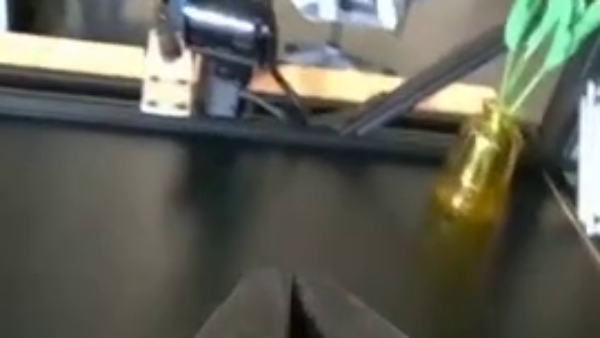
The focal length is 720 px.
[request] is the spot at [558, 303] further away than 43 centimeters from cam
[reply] Yes.
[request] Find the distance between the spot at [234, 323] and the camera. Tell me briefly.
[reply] Measured from the camera, the spot at [234, 323] is 8.3 centimeters away.
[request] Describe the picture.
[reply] A blurry view from above a dark tabletop shows gripper fingers at the bottom, a yellow glass vase with green leaves on the right, and black equipment along the back edge.
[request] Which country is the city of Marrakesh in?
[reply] Marrakesh is in Morocco.
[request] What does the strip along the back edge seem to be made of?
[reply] Light-colored wood
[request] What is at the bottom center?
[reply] It is a pair of dark gripper fingers.
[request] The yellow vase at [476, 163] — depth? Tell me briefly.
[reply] The camera is separated from the yellow vase at [476, 163] by 69.0 centimeters.
